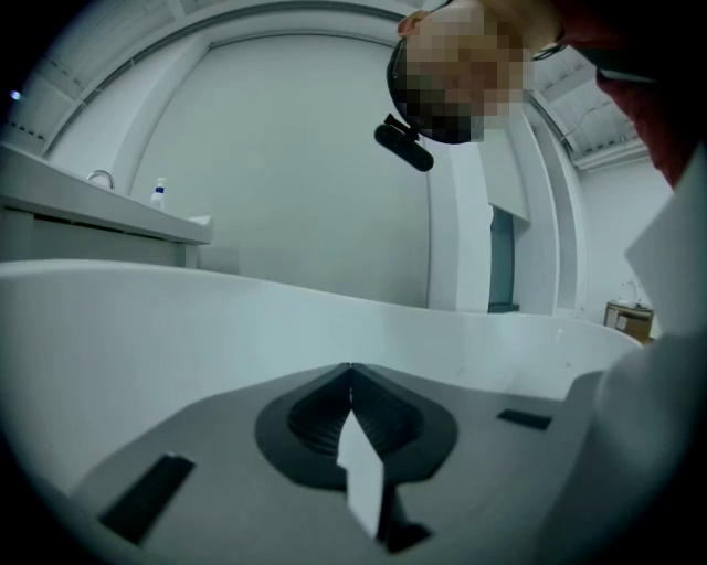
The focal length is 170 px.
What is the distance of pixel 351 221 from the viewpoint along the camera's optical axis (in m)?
0.660

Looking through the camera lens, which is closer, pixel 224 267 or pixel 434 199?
pixel 224 267

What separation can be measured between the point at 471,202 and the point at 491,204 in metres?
0.467

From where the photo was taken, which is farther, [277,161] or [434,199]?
[434,199]

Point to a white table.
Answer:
(105, 220)

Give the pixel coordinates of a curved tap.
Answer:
[102,172]

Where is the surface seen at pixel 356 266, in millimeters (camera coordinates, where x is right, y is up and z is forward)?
(10, 68, 669)

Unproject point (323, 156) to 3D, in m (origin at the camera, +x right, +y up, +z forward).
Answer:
(-0.135, 0.560, 0.624)

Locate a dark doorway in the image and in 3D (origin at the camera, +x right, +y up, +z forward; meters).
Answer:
[503, 260], at (1.011, 0.151, 0.905)

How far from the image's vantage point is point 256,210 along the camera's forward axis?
57.6cm

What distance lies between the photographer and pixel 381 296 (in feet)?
2.282

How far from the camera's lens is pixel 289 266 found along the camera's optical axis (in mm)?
613

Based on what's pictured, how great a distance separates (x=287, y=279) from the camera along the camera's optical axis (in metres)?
0.613

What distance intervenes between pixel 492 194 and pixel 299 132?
1.207m

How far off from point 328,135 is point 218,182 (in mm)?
537

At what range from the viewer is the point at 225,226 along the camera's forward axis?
0.549 meters

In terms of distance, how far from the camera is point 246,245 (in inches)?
22.55

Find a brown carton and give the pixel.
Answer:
(634, 321)

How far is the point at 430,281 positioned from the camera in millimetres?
754

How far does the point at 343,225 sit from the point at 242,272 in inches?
17.16
